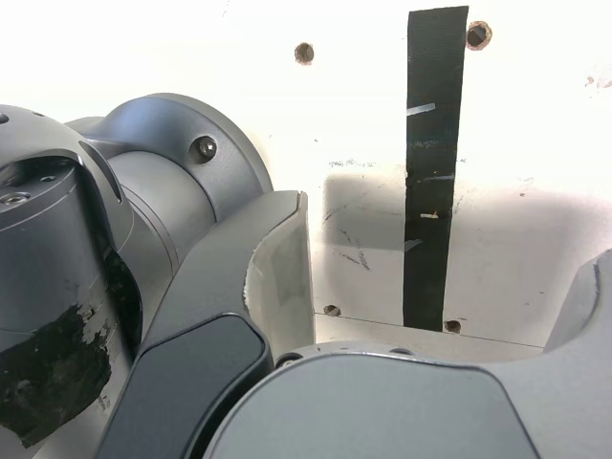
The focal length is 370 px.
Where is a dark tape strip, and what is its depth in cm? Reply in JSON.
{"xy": [436, 31], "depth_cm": 13.4}
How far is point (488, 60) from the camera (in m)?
0.134
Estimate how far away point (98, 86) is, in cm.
19.3
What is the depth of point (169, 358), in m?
0.068
